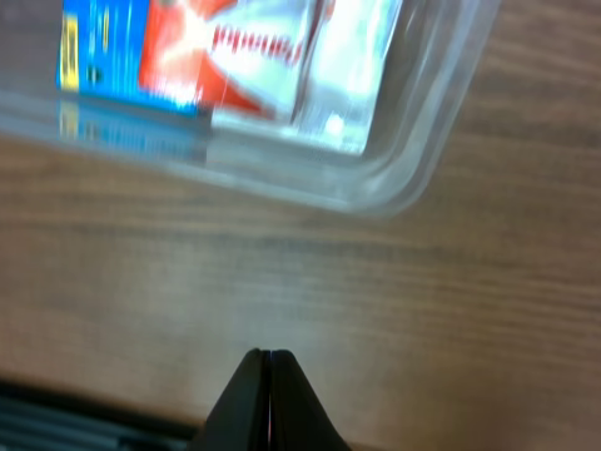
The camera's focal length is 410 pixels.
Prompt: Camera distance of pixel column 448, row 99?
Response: around 24.4 cm

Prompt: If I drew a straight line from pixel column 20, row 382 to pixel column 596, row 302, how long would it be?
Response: around 45.0 cm

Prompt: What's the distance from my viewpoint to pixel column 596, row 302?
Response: around 28.7 cm

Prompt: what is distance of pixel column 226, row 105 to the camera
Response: around 17.0 cm

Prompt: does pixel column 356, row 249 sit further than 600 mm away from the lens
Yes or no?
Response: no

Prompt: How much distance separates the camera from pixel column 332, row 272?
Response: around 28.5 cm

